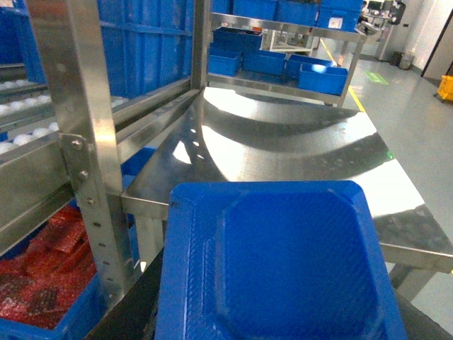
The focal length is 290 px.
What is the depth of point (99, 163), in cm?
39.0
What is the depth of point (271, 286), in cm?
6.2
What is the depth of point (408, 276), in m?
0.47
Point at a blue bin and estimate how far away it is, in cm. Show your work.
Location: (267, 261)
Endpoints: (163, 260), (383, 260)
Apparent size = 383 − 163 = 220 px
True size ≈ 4.7 cm
Depth = focal length × true size ÷ apparent size = 290 × 4.7 ÷ 220 = 6.2 cm
